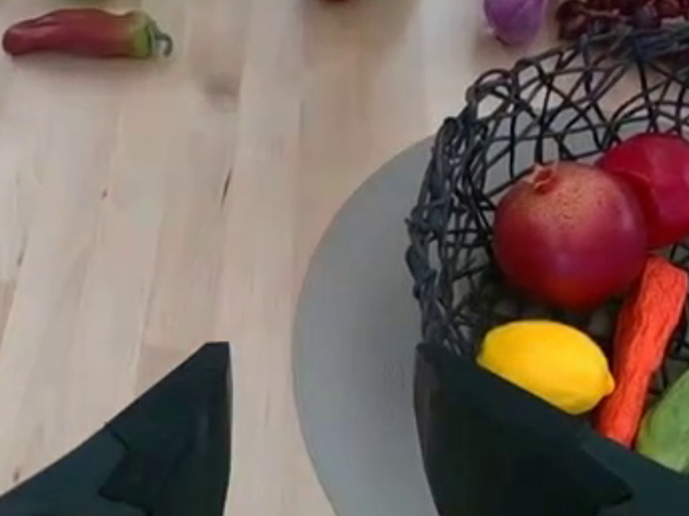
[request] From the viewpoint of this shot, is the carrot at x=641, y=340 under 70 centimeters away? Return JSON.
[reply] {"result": true}
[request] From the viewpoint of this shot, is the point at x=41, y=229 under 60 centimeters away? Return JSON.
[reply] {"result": true}
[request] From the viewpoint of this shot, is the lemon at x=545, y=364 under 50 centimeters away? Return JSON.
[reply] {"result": true}
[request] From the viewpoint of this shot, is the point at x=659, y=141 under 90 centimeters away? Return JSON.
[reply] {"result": true}
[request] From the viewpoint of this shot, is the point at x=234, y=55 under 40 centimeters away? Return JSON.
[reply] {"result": false}
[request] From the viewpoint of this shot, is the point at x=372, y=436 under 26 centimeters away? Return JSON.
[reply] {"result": false}
